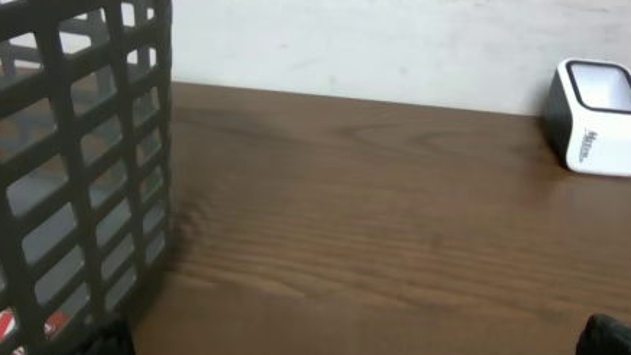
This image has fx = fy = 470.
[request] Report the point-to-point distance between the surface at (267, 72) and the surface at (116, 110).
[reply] 41.7 cm
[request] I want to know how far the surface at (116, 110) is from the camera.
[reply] 21.9 cm
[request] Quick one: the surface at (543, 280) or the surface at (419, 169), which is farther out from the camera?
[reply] The surface at (419, 169)
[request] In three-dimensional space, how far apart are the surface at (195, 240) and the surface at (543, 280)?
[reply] 26.4 cm
